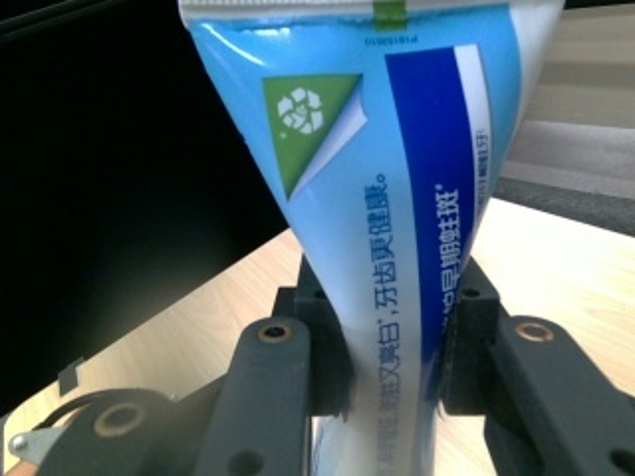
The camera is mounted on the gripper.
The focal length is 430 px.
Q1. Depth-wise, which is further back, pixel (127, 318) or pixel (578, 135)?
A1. pixel (578, 135)

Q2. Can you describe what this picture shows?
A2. A black robotic gripper holds a blue and white tube with Chinese writing and a green recycling mark above a light wooden surface, with a large black area on the left.

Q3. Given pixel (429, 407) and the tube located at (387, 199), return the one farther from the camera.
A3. pixel (429, 407)

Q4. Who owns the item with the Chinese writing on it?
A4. The photo doesn't show who owns it, so I can't tell.

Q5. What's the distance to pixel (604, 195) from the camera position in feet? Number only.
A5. 5.1

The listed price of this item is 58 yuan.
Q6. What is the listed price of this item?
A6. The listed price is 58 yuan.

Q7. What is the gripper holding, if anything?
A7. A blue and white tube

